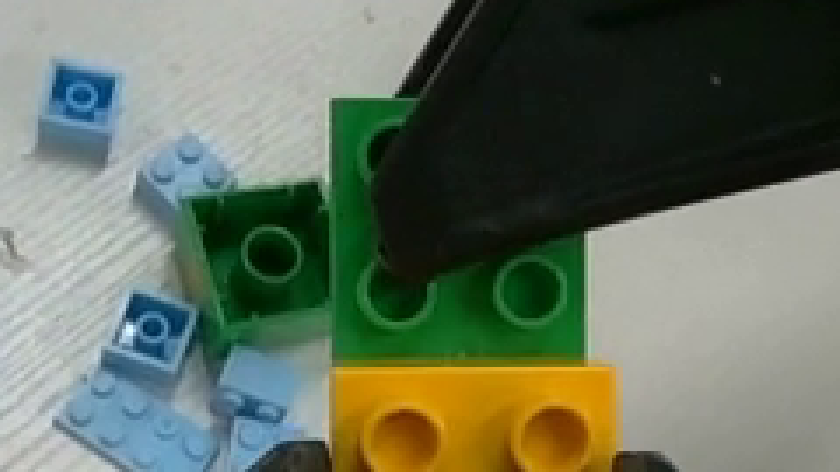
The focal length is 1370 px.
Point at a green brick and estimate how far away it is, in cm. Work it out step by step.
Location: (246, 242)
Edge pixels: (245, 189), (269, 341)
Apparent size = sqrt((269 - 245)^2 + (341 - 189)^2) = 154 px
Physical size: about 3.4 cm
Distance from the camera = focal length * physical size / apparent size = 1370 * 3.4 / 154 = 30.2 cm
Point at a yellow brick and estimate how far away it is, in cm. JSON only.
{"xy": [474, 466], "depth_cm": 15.0}
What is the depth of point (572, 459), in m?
0.15
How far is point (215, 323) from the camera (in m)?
0.29
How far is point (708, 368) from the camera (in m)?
0.35
